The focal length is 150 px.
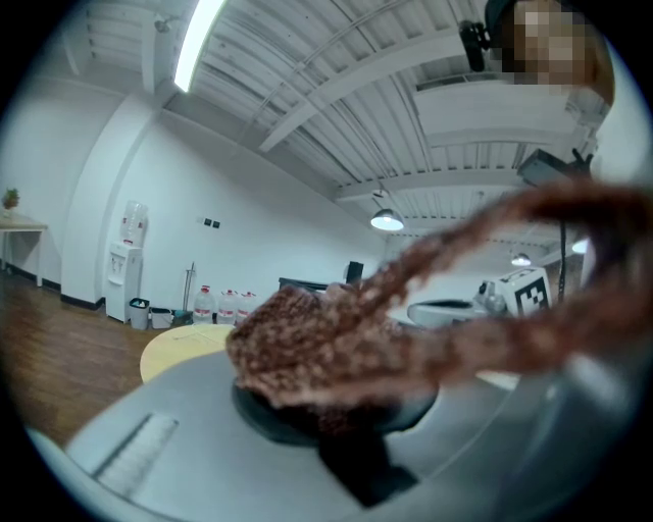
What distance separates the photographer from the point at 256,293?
198.0 cm

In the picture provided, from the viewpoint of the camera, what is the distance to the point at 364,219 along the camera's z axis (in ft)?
11.21

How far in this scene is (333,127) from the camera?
1.46 meters

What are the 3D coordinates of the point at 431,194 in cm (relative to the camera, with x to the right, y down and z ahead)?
(163.5, -96.6, 206.2)

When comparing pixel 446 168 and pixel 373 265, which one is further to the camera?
pixel 373 265

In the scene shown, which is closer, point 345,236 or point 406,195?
point 406,195

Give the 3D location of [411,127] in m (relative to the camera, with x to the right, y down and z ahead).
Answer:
(0.854, -1.291, 1.172)

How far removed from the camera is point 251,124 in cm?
153.5

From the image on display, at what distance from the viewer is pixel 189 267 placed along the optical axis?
1.41 meters

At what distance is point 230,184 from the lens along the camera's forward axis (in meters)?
1.61

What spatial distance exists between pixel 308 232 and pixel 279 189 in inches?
32.10

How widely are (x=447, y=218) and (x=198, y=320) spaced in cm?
424.9

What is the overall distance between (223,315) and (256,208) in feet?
4.65

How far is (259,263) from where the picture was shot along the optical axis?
78.26 inches

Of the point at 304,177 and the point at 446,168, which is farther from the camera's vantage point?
the point at 304,177

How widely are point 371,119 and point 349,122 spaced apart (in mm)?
242

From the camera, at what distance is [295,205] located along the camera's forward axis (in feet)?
7.42
